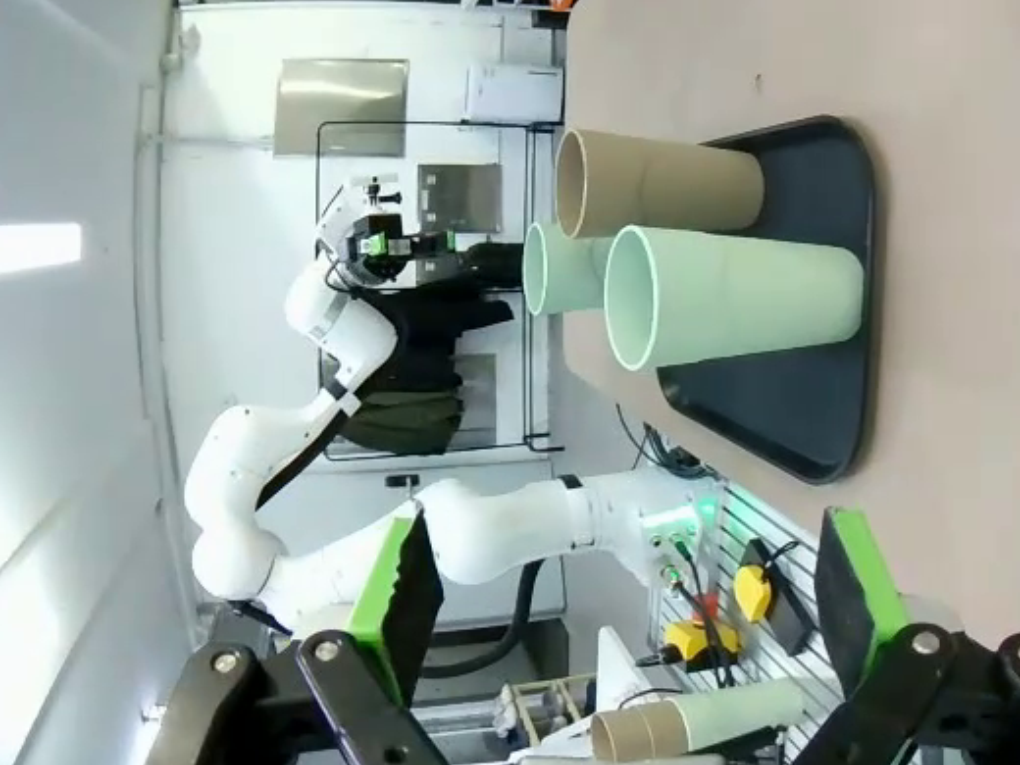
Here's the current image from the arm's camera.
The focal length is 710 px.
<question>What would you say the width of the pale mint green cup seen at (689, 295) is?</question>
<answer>7.1 centimetres.</answer>
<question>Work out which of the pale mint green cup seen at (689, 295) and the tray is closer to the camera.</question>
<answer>The pale mint green cup.</answer>
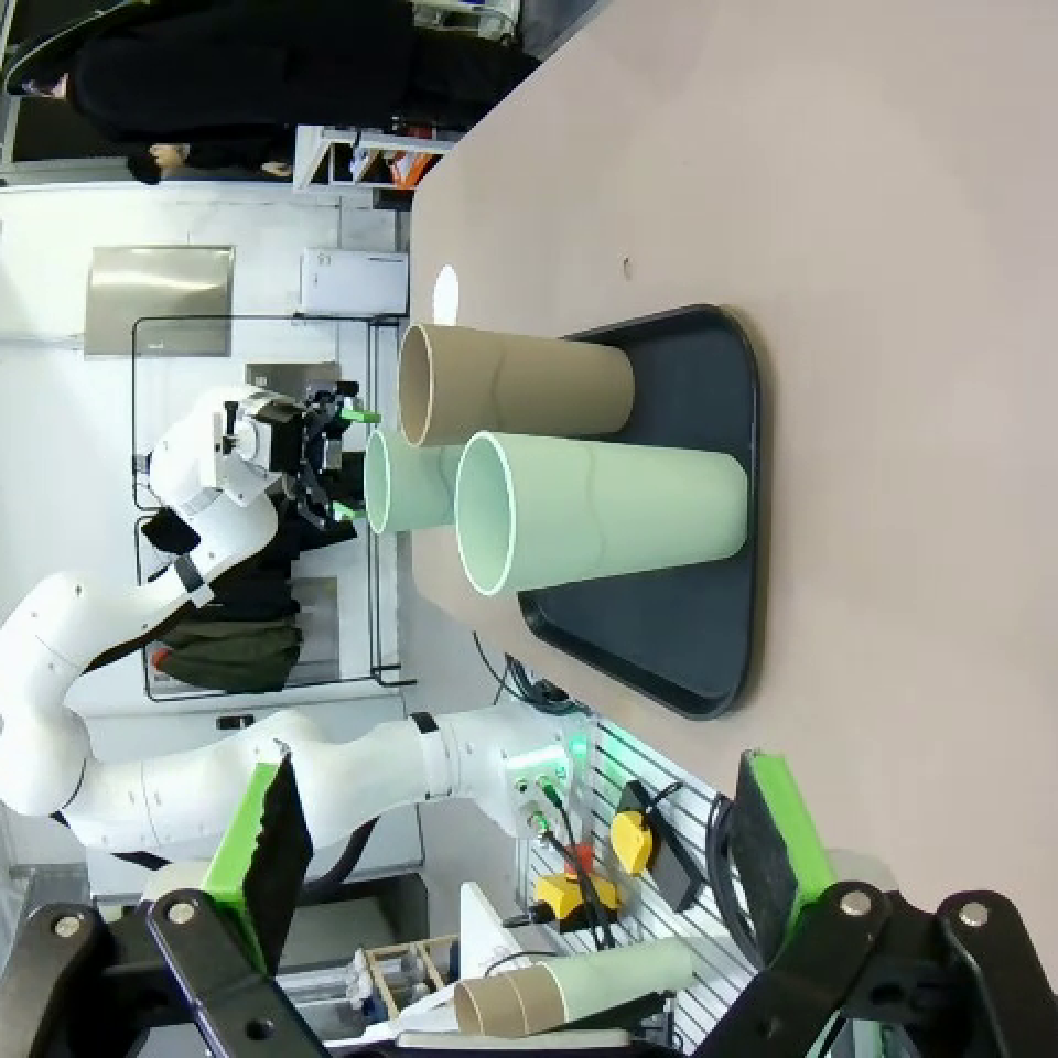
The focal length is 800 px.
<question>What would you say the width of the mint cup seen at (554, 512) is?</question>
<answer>7.0 centimetres.</answer>
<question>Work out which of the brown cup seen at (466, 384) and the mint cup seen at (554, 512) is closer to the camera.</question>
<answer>The mint cup.</answer>
